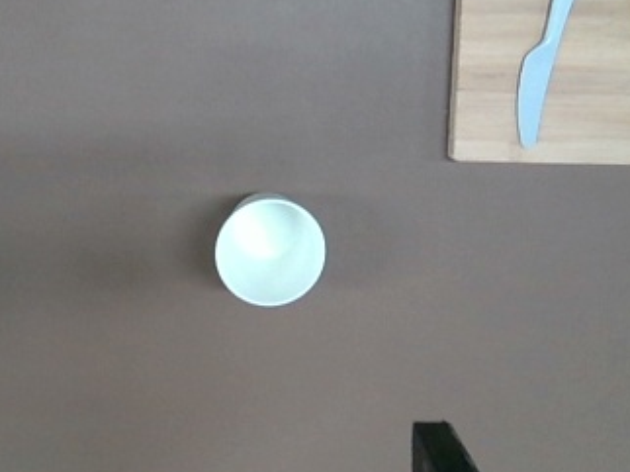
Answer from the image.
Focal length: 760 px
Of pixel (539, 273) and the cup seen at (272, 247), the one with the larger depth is pixel (539, 273).
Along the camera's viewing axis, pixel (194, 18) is 56.3cm out.
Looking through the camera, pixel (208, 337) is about 62.6cm away.
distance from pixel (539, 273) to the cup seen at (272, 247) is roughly 23.3cm
